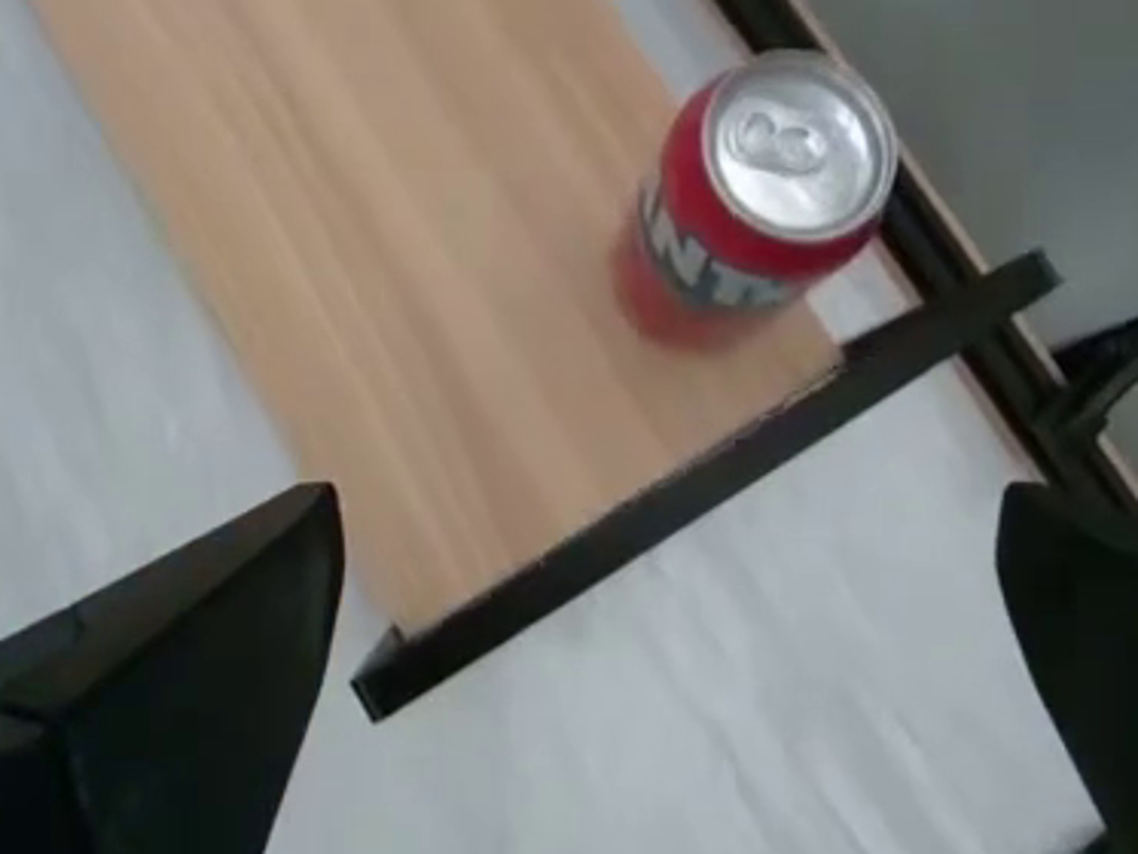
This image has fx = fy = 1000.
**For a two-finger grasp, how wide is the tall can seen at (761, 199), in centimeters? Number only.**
6.0

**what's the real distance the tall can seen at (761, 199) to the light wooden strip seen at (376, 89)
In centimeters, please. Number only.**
19.0

